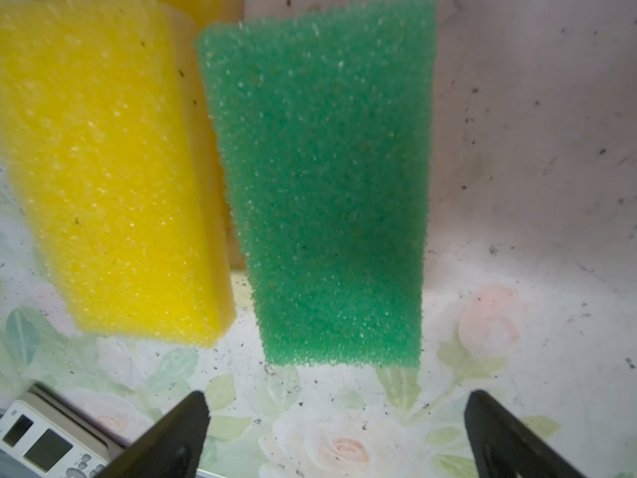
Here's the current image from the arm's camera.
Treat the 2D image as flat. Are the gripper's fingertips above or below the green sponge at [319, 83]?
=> In the 2D image, the gripper's fingertips are below the green sponge at [319, 83].
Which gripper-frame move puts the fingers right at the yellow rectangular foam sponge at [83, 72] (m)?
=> 0.079 meters to the left, 0.097 meters up and 0.032 meters forward, relative to the hand.
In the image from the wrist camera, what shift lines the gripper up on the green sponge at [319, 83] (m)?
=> Shift 0.006 meters to the left and 0.093 meters up.
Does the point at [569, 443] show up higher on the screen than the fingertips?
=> No.
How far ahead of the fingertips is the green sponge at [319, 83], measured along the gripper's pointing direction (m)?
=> The green sponge at [319, 83] is 0.027 meters ahead.
